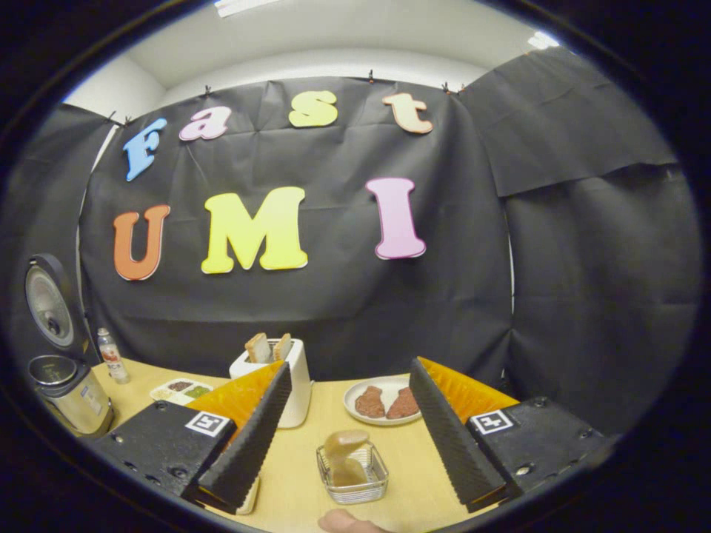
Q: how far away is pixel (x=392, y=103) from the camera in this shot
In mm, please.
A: 804 mm
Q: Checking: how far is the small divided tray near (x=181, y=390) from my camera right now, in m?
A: 0.428 m
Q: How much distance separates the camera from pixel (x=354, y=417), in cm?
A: 41.3 cm
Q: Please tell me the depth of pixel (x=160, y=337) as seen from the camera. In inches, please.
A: 23.2 in
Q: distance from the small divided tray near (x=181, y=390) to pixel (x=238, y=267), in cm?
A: 46.9 cm
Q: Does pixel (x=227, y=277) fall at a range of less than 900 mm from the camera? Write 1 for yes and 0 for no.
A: 1
